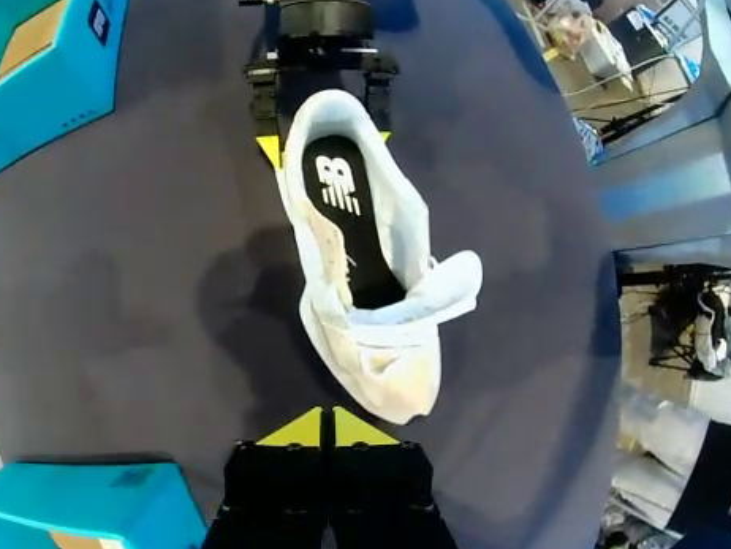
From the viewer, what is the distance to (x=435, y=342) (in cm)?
26.7

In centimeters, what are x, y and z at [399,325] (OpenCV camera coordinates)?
(2.5, 3.7, 24.4)

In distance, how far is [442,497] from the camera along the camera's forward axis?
13.26 inches

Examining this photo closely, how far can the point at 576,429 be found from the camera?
390 mm

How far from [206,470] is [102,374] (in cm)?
15.4

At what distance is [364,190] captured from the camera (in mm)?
292

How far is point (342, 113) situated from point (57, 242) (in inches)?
13.30

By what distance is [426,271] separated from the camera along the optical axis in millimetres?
246

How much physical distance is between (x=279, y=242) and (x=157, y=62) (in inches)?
11.35

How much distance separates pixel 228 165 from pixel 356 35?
0.619 ft

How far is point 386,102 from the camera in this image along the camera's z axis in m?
0.277

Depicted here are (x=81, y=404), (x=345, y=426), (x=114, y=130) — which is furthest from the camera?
(x=114, y=130)

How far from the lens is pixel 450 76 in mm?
374

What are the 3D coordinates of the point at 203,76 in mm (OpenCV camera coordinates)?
(-180, -232, 304)

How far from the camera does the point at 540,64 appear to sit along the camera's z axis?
0.421 meters

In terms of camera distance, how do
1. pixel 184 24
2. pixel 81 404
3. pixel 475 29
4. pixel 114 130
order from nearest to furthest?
pixel 81 404
pixel 114 130
pixel 184 24
pixel 475 29

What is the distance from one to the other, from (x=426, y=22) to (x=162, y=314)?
505 mm

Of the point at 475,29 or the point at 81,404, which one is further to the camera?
the point at 475,29

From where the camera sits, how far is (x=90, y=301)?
0.264 metres

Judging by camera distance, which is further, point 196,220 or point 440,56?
point 440,56

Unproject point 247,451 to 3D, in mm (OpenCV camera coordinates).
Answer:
(-34, 52, 84)

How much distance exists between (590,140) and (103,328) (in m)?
1.386

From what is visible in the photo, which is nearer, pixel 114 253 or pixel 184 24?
pixel 114 253
